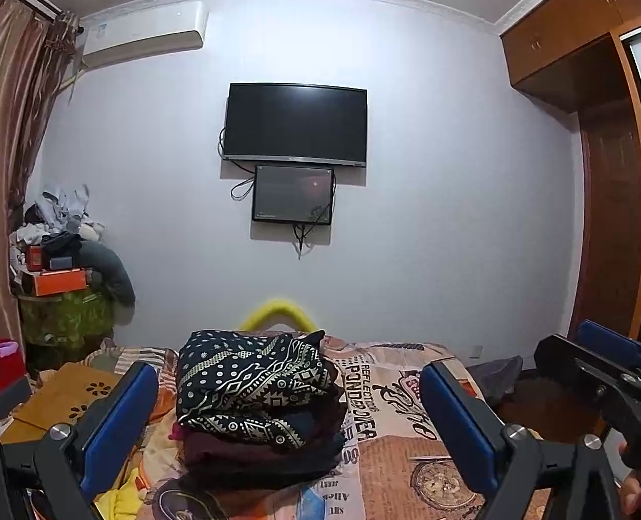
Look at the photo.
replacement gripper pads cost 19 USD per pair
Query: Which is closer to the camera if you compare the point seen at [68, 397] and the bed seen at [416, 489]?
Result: The bed.
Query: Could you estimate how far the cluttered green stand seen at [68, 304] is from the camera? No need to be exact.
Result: 4 feet.
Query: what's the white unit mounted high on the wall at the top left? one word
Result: AC
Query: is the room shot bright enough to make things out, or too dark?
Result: bright enough
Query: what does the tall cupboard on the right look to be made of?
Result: brown wood
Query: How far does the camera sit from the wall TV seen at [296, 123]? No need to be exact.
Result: 5 feet.
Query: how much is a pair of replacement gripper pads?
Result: A pair costs 19 USD.
